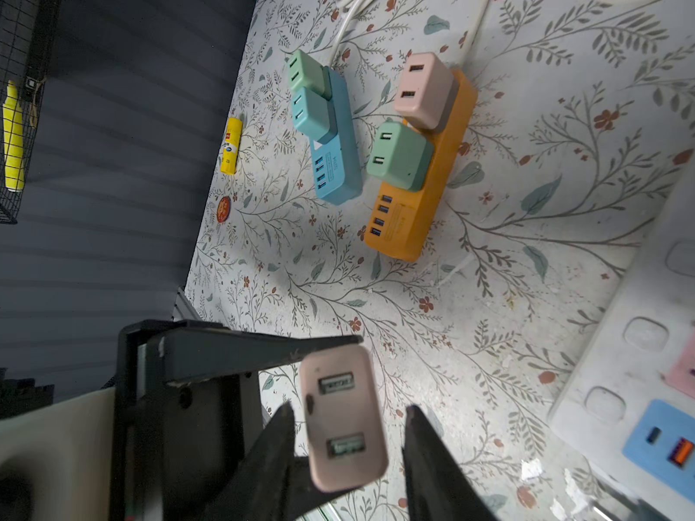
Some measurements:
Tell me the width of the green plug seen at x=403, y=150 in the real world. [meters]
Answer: 0.050
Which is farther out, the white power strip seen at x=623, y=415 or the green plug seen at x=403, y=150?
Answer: green plug
